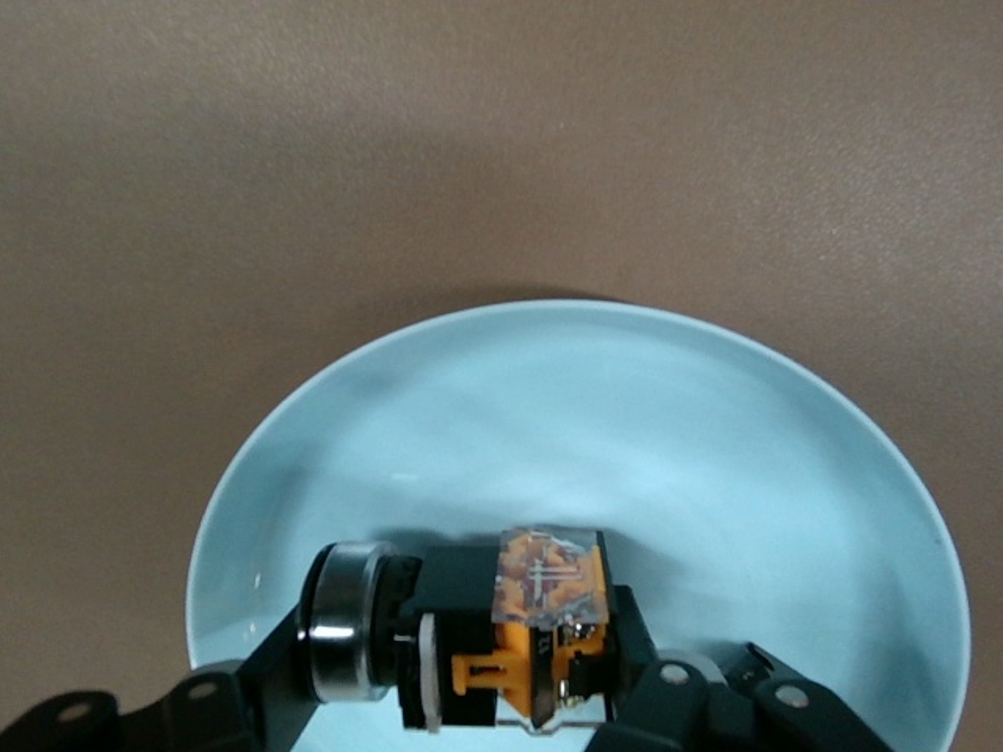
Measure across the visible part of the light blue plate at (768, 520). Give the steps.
Real span ≈ 15.8 cm
Edges: (232, 462), (953, 551)
Apparent span = √((953 − 232)² + (551 − 462)²) = 726 px
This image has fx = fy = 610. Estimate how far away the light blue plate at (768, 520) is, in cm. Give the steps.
Distance = focal length × real span / apparent span = 610 × 15.8 / 726 = 13.3 cm
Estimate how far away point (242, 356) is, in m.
0.150
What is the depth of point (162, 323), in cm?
14.9
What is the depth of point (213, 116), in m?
0.135
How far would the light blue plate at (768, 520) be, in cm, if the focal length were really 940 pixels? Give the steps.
Distance = focal length × real span / apparent span = 940 × 15.8 / 726 = 20.5 cm
